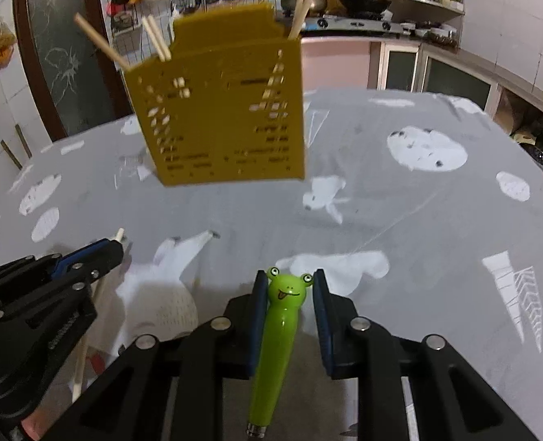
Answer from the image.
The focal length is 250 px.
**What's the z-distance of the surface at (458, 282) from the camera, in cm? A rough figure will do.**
14 cm.

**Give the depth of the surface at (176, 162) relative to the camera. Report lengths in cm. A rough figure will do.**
23 cm.

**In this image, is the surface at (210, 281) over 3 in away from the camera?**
Yes.

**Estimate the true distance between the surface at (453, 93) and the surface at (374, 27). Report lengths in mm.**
573 mm.

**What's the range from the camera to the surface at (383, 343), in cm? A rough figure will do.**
6 cm.

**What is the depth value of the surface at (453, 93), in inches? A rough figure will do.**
39 in.

